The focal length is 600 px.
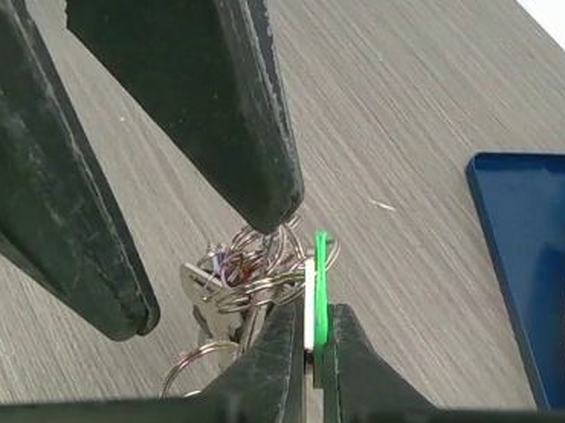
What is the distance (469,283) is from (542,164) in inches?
6.40

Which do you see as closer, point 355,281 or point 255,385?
point 255,385

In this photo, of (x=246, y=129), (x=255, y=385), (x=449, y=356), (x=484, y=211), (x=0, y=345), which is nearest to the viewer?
(x=255, y=385)

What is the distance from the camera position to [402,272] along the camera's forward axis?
1.507 ft

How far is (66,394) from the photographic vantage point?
36.9 cm

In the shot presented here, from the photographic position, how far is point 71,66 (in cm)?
51.4

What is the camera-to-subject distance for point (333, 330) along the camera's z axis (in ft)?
0.378

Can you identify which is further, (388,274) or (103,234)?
(388,274)

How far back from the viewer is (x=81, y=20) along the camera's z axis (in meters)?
0.133

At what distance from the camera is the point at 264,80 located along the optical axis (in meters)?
0.113

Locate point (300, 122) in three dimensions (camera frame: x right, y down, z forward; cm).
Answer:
(1.6, -7.6, 52.6)

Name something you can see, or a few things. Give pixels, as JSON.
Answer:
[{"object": "green-headed key", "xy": [321, 268]}]

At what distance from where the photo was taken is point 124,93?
508 mm

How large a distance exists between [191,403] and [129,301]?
69 millimetres

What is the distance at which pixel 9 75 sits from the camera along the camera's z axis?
0.270 feet

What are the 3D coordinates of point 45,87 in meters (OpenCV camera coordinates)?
(-0.032, -0.017, 0.085)

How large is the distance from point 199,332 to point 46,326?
3.79 inches

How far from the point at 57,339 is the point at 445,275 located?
0.932 ft
